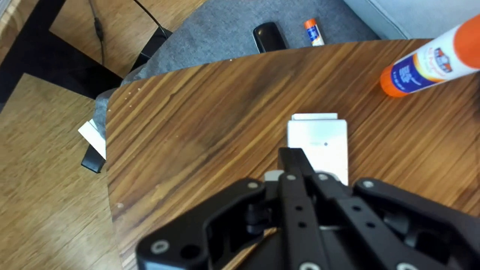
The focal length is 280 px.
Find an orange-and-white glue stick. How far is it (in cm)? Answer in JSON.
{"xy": [444, 60], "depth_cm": 15.3}
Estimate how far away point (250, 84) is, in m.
0.224
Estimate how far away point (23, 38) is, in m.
0.513
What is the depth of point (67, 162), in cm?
118.9
